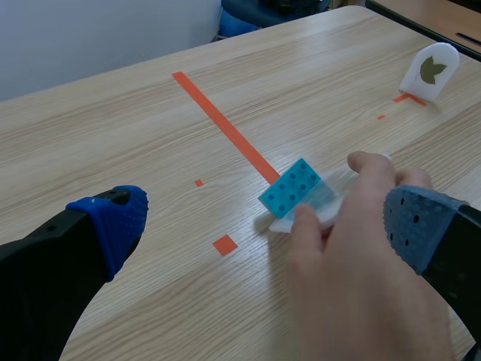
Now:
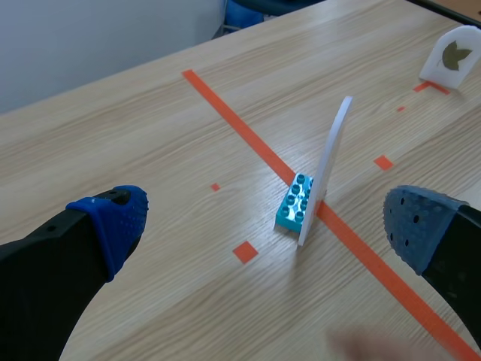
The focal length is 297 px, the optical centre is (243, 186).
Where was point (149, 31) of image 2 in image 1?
[143, 36]
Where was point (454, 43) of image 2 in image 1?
[430, 58]
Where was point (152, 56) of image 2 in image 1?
[145, 61]
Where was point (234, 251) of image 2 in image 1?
[214, 244]
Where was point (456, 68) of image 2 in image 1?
[433, 82]
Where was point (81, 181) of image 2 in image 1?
[66, 172]
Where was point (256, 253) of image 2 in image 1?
[235, 246]
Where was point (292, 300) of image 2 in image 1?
[269, 292]
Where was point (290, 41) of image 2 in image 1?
[279, 50]
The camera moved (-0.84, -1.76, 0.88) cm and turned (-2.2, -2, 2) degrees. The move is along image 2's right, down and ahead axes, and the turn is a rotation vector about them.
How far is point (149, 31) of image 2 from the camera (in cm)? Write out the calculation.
In image 1: (143, 36)
Lens distortion: small
Corrected for the turn = (143, 36) rotated by (2.2, 2, -2) degrees = (147, 27)
Disparity in y = 27 - 31 = -4 px, too small to triangulate
Estimated depth ~ 113.8 cm
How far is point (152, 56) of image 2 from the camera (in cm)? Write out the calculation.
In image 1: (145, 61)
Lens distortion: small
Corrected for the turn = (145, 61) rotated by (2.2, 2, -2) degrees = (150, 52)
Disparity in y = 52 - 56 = -4 px, too small to triangulate
Estimated depth ~ 120.5 cm
